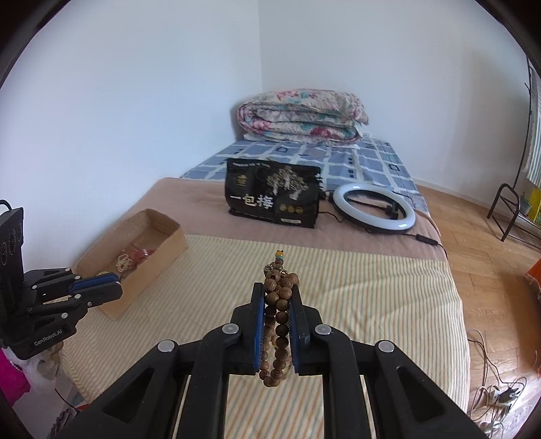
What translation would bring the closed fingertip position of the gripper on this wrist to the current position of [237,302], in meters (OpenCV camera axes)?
(-0.061, 0.083, 0.219)

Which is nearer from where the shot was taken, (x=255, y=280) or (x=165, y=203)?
(x=255, y=280)

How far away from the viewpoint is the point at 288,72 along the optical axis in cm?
122.1

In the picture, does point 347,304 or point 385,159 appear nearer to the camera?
point 347,304

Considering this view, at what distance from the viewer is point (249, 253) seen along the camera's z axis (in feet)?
1.44

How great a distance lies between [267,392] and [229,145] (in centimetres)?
125.0

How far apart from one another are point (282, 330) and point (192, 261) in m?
0.37

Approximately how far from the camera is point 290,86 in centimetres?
129.2

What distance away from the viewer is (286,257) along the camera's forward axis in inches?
16.76

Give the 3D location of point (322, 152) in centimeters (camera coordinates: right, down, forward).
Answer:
(26.2, -42.5, 99.3)

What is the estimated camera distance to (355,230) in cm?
48.7

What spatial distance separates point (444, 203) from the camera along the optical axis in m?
1.21

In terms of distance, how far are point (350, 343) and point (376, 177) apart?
867 millimetres

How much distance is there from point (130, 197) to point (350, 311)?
0.76 metres

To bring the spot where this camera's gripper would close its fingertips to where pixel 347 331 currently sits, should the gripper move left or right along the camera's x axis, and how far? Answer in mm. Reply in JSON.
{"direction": "right", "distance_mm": 119}

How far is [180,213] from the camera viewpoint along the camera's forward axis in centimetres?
57.3

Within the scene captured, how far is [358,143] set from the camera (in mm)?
1183

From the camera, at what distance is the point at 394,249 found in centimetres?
43.0

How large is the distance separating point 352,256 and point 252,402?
33.5cm

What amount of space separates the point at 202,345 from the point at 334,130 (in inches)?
47.52

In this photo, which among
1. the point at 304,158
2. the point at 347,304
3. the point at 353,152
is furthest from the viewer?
the point at 353,152

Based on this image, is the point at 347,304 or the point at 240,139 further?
the point at 240,139

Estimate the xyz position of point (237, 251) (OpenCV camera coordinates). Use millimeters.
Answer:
(-74, 37, 444)

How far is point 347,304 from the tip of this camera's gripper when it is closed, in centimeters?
25.4

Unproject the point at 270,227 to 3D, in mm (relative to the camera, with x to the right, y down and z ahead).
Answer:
(-3, -18, 510)

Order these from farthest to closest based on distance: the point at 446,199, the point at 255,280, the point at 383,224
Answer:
the point at 446,199 > the point at 383,224 > the point at 255,280

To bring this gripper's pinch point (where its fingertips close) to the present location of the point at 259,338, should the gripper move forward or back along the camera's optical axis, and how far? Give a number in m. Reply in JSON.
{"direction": "back", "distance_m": 0.052}
